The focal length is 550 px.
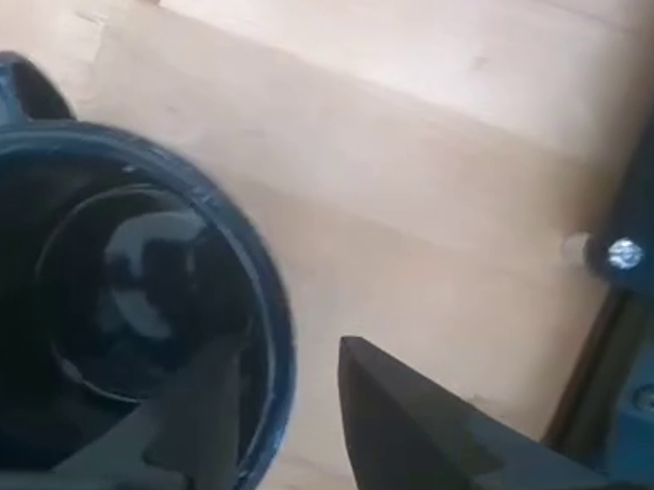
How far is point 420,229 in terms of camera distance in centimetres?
22.2

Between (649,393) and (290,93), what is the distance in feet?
0.55

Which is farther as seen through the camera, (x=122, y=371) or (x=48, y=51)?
(x=48, y=51)

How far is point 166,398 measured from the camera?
2.82 inches

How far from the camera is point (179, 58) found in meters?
0.20

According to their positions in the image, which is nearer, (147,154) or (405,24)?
(147,154)

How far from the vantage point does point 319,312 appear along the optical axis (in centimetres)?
22.1

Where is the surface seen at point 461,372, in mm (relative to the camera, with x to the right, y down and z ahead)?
(53, 52, 230)

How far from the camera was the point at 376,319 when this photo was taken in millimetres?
224

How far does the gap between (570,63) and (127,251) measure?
6.96 inches

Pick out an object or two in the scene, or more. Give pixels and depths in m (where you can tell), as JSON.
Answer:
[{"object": "rim wall", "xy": [272, 324]}, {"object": "handle", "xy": [2, 85], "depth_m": 0.115}]

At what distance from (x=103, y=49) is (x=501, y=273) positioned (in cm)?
17.8

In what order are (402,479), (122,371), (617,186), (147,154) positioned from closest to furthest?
(402,479)
(147,154)
(122,371)
(617,186)

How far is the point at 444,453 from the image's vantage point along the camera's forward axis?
0.06m

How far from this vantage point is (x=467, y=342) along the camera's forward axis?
0.750 feet

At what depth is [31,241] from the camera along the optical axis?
0.506 ft

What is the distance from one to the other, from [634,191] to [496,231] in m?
0.05

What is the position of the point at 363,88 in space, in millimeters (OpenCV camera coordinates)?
(13, -59, 213)
